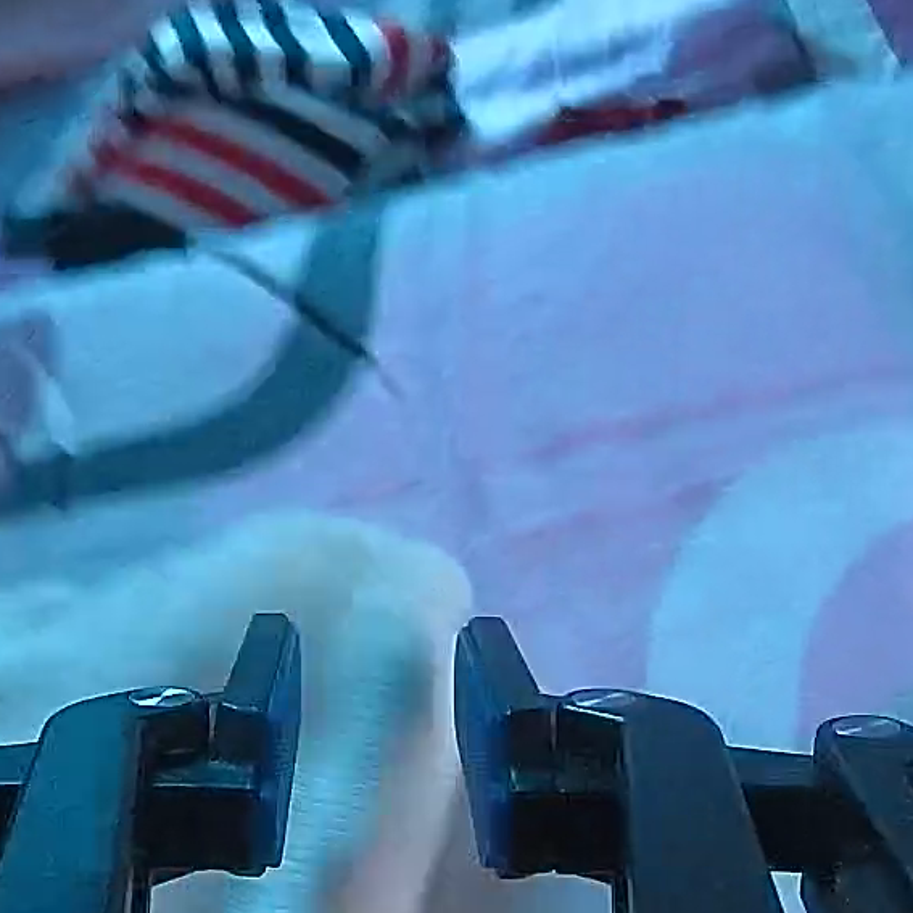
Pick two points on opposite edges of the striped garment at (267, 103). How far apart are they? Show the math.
Actual size ~ 28.2 cm
Edge pixels: (80, 145), (451, 62)
Size in pixels = sqrt((451 - 80)**2 + (145 - 62)**2) = 380 px
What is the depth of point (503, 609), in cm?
21.1
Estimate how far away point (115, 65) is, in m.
1.498
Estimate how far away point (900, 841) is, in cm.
7.1
